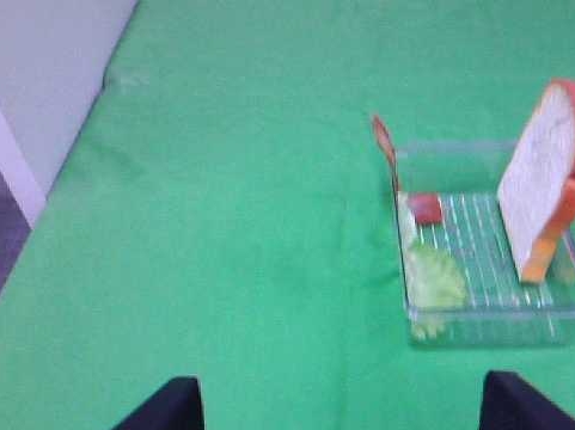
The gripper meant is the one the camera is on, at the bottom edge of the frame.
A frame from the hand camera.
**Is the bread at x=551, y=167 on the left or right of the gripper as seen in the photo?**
right

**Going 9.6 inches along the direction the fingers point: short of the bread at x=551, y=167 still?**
yes

